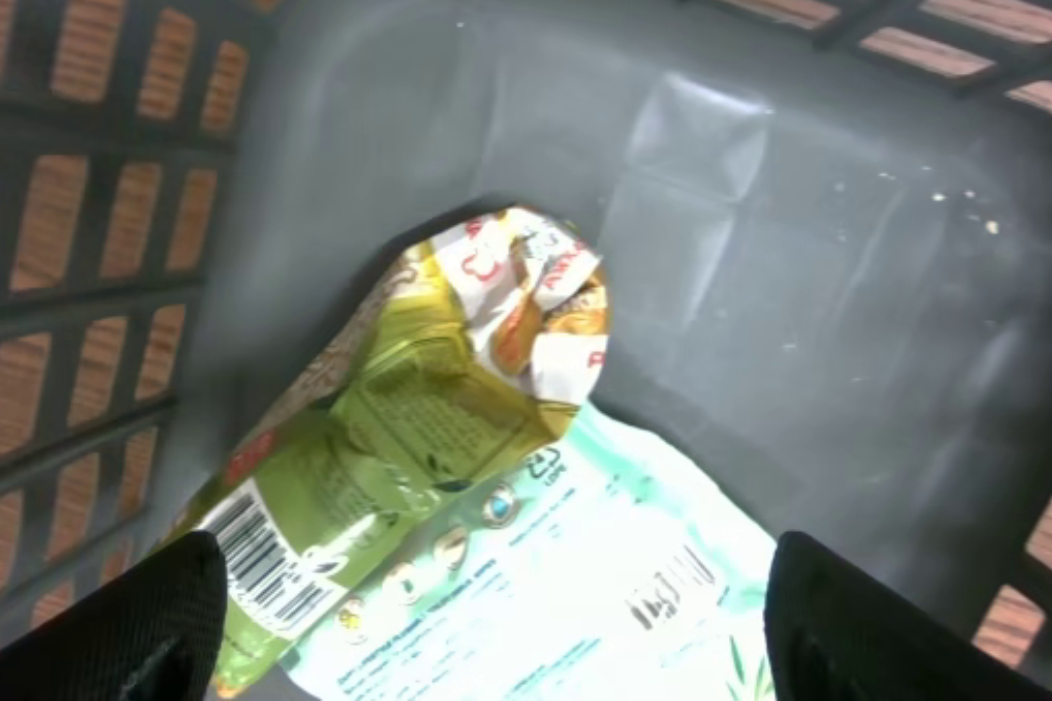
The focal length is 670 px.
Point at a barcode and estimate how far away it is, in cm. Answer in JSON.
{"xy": [282, 594], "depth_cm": 15.4}
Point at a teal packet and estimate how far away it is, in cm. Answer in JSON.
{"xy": [571, 588], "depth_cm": 17.5}
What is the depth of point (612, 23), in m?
0.173
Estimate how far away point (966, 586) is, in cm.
18.3
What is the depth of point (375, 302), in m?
0.170
